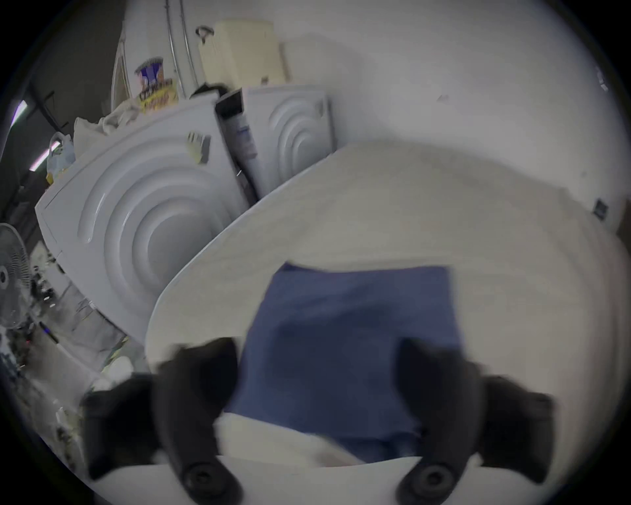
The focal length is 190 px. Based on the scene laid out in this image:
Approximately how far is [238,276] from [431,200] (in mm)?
424

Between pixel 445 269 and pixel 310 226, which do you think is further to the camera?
pixel 310 226

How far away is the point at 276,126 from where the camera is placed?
591 mm

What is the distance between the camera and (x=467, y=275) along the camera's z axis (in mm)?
218

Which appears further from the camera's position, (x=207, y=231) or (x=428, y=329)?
(x=207, y=231)

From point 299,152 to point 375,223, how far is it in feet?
1.971

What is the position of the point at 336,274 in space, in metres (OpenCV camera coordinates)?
(0.029, 0.030, 0.261)

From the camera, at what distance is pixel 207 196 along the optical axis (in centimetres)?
47.7

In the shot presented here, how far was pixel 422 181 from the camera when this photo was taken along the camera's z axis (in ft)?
1.398

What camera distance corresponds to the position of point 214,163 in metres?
0.457

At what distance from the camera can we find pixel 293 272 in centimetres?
27.5

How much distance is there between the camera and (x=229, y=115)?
19.17 inches

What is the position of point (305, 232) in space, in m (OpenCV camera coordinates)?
(-0.019, -0.038, 0.341)

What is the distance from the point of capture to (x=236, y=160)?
61.4 cm

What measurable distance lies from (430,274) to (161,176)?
1.958ft

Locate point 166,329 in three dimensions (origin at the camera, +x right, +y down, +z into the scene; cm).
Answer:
(-25.5, 13.0, 23.5)

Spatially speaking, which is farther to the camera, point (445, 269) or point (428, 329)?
point (445, 269)

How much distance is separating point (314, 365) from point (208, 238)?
501 millimetres

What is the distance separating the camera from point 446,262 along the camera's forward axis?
0.242 meters

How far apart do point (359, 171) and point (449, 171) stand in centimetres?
31.3

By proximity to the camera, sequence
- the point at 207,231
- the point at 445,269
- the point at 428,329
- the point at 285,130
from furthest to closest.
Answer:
the point at 285,130 > the point at 207,231 > the point at 445,269 > the point at 428,329

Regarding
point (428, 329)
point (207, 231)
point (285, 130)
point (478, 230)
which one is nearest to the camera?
point (428, 329)

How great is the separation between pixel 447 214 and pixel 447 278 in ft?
0.562
